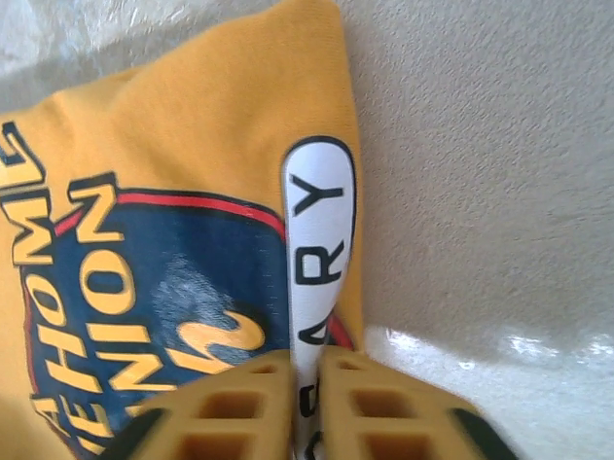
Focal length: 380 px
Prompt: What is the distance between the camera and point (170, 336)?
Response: The camera is separated from point (170, 336) by 10.6 cm.

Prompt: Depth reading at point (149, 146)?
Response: The camera is separated from point (149, 146) by 9.3 cm.

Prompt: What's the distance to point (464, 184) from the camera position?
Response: Relative to the camera, point (464, 184) sits at a depth of 8.3 cm.

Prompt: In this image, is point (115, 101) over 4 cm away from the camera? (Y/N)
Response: Y.

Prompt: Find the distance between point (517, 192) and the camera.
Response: From where the picture was taken, point (517, 192) is about 8.0 cm away.

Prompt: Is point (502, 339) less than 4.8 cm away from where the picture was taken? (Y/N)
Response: N.

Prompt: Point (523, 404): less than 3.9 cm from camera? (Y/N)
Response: N.

